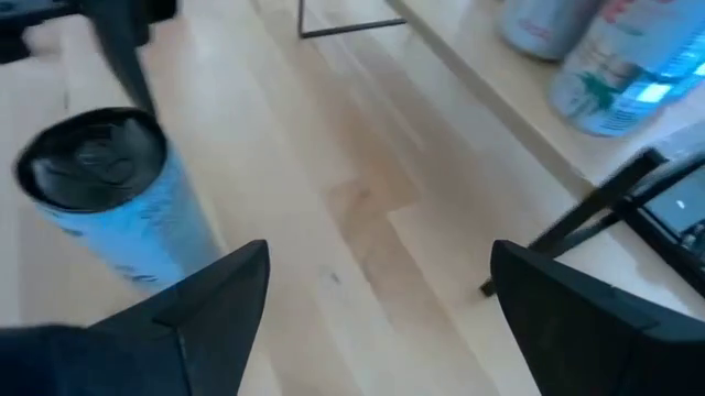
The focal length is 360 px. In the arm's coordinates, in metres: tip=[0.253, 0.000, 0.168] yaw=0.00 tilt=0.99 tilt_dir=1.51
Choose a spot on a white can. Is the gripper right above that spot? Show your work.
White can: at (635, 59)
Where the gripper would land: (345, 371)
Offset right in the image ≈ 0.133 m
Offset up in the image ≈ 0.115 m
Image right, in the arm's axes = (cos(yaw), sin(yaw)) = (cos(0.00), sin(0.00)) = (1.000, 0.000)
Image up, in the arm's axes = (-sin(yaw), cos(yaw)) = (0.000, 1.000)
Move = offset right × image right + offset up × image up = 0.133 × (1.000, 0.000) + 0.115 × (0.000, 1.000) = (0.133, 0.115) m
Target = tip + move = (0.253, 0.000) + (0.133, 0.115) = (0.386, 0.115) m
Distance to move = √(0.133² + 0.115²) = 0.176 m
Lined up (within 0.02 m)? 0.176 ≥ 0.02, so no
